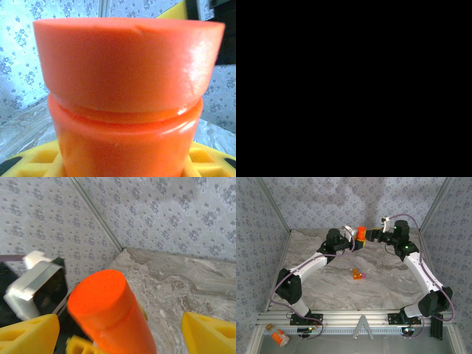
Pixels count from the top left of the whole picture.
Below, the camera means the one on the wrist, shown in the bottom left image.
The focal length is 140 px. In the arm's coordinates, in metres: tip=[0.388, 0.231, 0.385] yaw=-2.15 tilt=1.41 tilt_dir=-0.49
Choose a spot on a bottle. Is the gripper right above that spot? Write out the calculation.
Bottle: pixel (110, 309)
Spot straight below the gripper: (120, 320)
Gap right in the image: about -0.003 m
Gap up in the image: about 0.004 m
Image right, in the arm's axes = (cos(yaw), sin(yaw)) = (cos(-2.15), sin(-2.15)) = (-0.547, -0.837)
Image up, in the arm's axes = (-sin(yaw), cos(yaw)) = (0.837, -0.547)
Move = gap right * image right + gap up * image up = -0.003 * (-0.547, -0.837) + 0.004 * (0.837, -0.547) = (0.005, 0.000) m
Goal = tip + move = (0.388, 0.231) + (0.005, 0.000) = (0.393, 0.231) m
Distance to move = sqrt(0.005^2 + 0.000^2) = 0.005 m
Lined up (within 0.02 m)? 0.005 < 0.02, so yes
